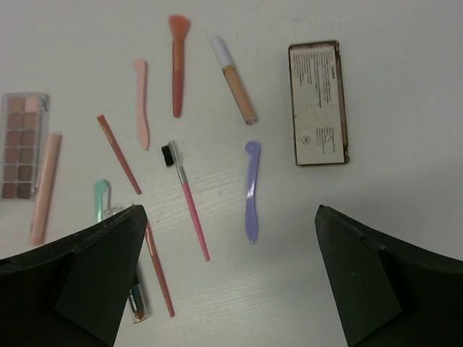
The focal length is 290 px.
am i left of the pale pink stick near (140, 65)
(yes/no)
no

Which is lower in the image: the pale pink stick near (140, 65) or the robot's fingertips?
the robot's fingertips

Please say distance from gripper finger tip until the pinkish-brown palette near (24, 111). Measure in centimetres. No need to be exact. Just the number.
32

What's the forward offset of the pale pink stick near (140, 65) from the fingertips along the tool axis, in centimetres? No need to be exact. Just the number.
22

